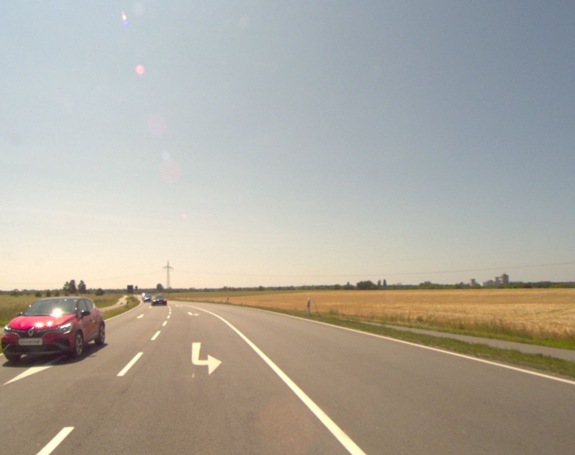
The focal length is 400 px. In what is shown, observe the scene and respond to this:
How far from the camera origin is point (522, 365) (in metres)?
8.84

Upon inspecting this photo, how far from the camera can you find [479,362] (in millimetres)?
9028

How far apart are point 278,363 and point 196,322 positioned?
498 inches

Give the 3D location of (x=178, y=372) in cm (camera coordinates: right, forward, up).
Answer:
(-228, 786, -301)

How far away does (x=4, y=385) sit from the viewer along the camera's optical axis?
6533 millimetres

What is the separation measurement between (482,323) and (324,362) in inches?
564

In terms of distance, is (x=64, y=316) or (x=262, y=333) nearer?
(x=64, y=316)

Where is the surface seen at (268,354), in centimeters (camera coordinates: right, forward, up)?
(-53, 1017, -325)

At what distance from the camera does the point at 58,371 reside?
7.96 meters

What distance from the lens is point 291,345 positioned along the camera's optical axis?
11.8m

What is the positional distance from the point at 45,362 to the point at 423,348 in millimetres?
9842

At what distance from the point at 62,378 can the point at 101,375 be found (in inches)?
31.1

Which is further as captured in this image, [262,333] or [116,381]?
[262,333]

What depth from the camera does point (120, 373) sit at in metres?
7.72

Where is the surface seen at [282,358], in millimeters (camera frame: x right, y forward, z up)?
(-162, 9539, -3138)

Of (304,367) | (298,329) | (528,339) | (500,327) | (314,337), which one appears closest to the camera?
(304,367)

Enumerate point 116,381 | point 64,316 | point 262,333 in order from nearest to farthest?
point 116,381 → point 64,316 → point 262,333

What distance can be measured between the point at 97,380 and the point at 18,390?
1432 mm

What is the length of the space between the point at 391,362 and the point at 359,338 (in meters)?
4.31

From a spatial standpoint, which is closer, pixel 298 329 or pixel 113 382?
pixel 113 382

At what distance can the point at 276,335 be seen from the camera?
46.5 ft

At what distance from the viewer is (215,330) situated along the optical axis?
54.9ft

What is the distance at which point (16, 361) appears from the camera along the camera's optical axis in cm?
835
